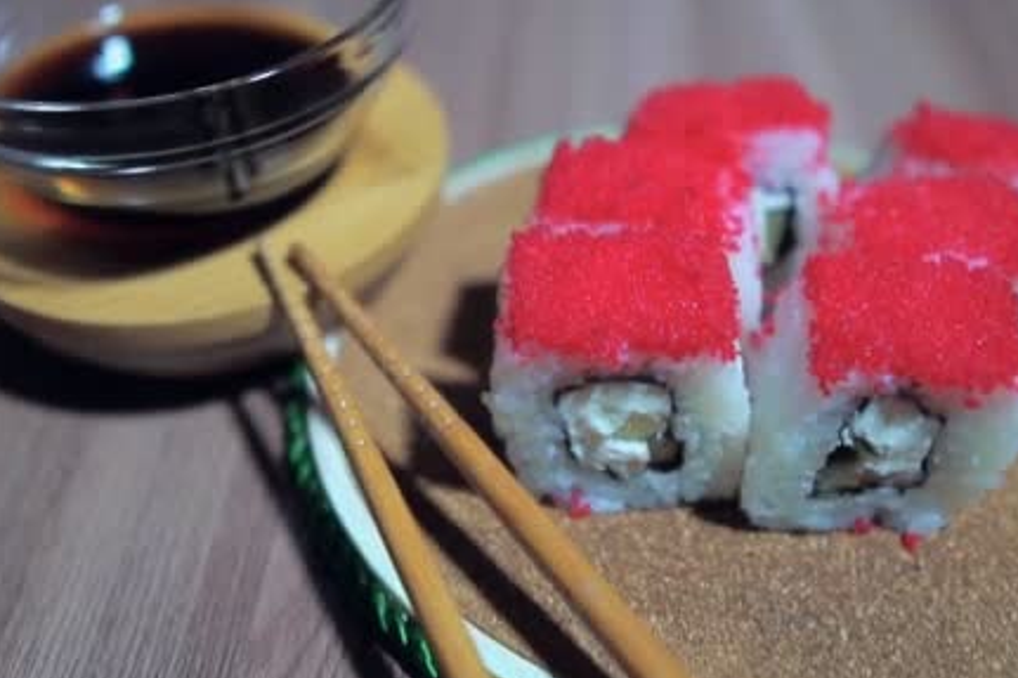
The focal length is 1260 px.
width across the sushi roll at pixel (886, 395) (centimeters) = 4.0
nearer the camera, the sushi roll at pixel (886, 395) or the dark soy sauce = sushi roll
the sushi roll at pixel (886, 395) / the wooden round coaster at pixel (192, 258) distance (centimeters) = 11.6
the wooden round coaster at pixel (192, 258) depth from viewpoint (centimeters) = 21.6
